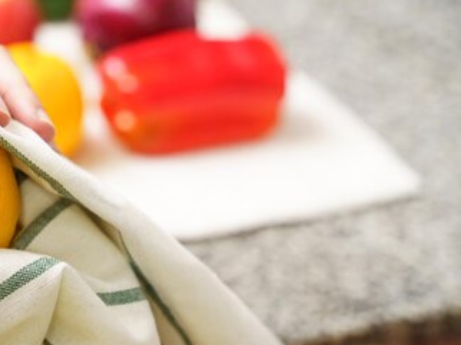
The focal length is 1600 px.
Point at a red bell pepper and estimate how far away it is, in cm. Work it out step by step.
Pixel: (191, 90)
Edges: (102, 98), (284, 82)
Apparent span = sqrt((284 - 102)^2 + (98 - 82)^2) = 183 px
True span: about 11.0 cm
Depth = focal length * true span / apparent span = 1600 * 11.0 / 183 = 96.2 cm
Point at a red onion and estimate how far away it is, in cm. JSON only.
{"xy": [132, 3], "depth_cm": 101.6}
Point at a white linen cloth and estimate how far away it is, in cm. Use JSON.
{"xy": [186, 182], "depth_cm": 94.2}
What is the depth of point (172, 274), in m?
0.74
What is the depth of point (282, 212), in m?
0.92
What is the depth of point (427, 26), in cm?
109.3
